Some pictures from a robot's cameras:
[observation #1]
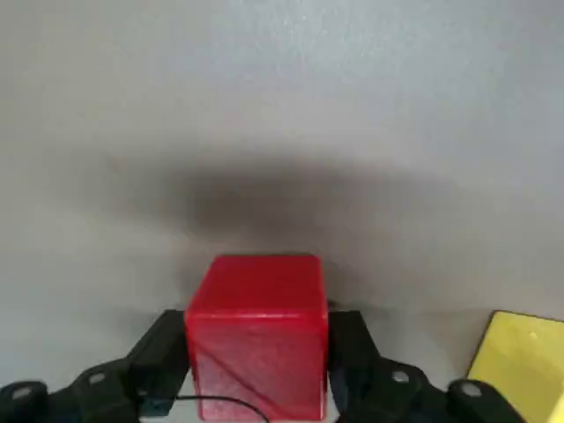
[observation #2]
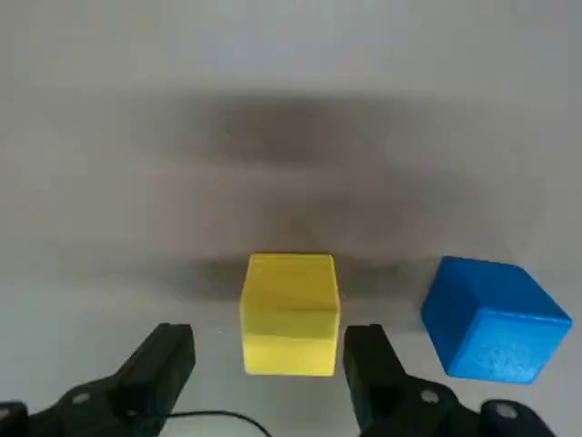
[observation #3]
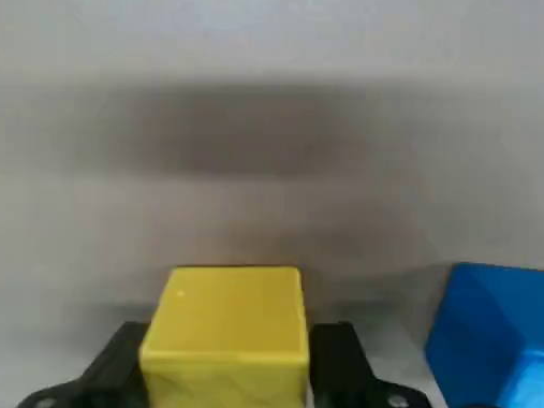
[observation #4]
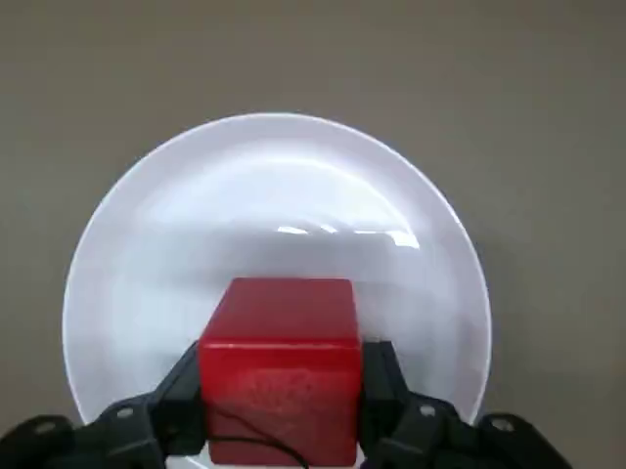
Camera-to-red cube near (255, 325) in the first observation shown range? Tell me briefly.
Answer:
Depth: 4.3 inches.
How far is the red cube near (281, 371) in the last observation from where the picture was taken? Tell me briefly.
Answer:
Roughly 4.4 inches from the viewpoint.
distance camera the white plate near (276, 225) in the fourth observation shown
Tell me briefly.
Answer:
Somewhere near 6.9 inches.
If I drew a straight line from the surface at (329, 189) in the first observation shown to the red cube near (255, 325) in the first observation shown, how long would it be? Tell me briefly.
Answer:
About 2.6 inches, straight-line.
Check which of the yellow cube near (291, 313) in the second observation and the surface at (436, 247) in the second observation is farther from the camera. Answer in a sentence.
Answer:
The surface at (436, 247) in the second observation is more distant.
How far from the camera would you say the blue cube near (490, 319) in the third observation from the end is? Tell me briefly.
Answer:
6.6 inches.
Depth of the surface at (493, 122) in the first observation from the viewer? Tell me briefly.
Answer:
Around 5.5 inches.
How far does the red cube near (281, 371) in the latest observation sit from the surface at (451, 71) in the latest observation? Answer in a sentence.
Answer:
It's about 5.9 inches.
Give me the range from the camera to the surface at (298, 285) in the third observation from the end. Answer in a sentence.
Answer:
The depth is 7.1 inches.
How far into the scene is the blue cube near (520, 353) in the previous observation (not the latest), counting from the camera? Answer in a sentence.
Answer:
It's 4.6 inches away.
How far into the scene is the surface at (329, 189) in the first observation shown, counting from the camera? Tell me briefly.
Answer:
5.8 inches from the camera.
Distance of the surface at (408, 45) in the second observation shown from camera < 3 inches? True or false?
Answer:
False.
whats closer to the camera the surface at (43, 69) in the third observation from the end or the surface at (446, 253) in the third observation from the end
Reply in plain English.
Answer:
The surface at (43, 69) in the third observation from the end, by the look of it.
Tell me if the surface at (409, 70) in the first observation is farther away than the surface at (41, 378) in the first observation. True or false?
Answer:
False.
